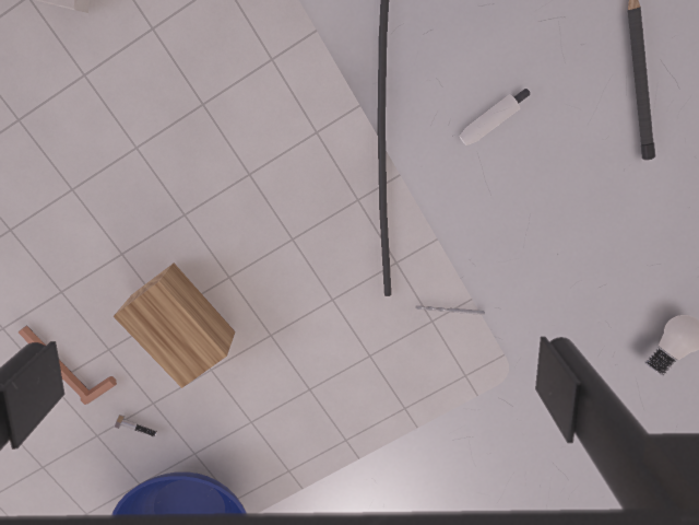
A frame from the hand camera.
- the bolt @ x=132, y=426 depth from viewpoint: 46 centimeters
- depth to the block @ x=176, y=326: 40 centimeters
- real distance the plug @ x=493, y=117 to the hex key @ x=71, y=376: 35 centimeters
- the bulb @ x=675, y=342 depth from viewpoint: 44 centimeters
